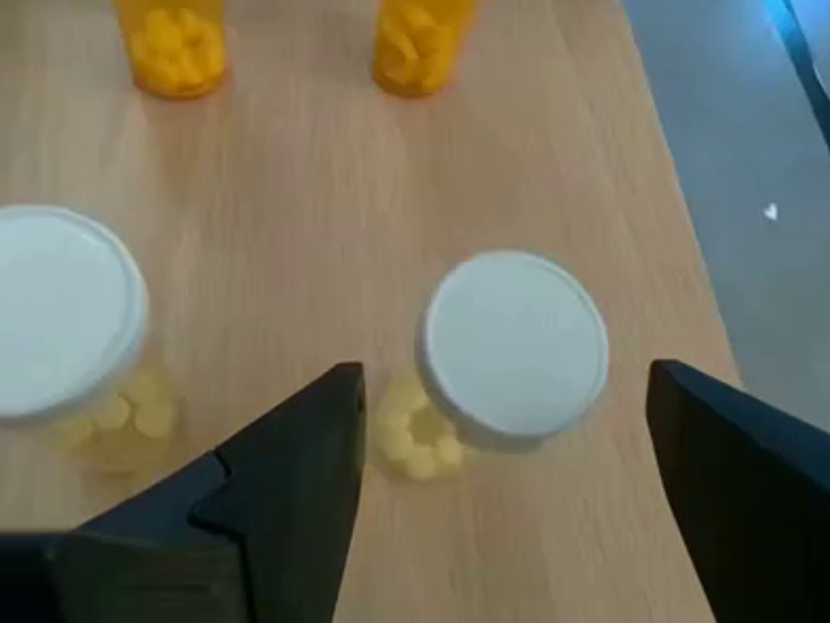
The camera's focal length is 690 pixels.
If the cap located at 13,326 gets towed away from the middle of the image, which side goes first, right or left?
Left

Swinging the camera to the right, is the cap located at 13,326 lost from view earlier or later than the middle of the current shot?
Earlier

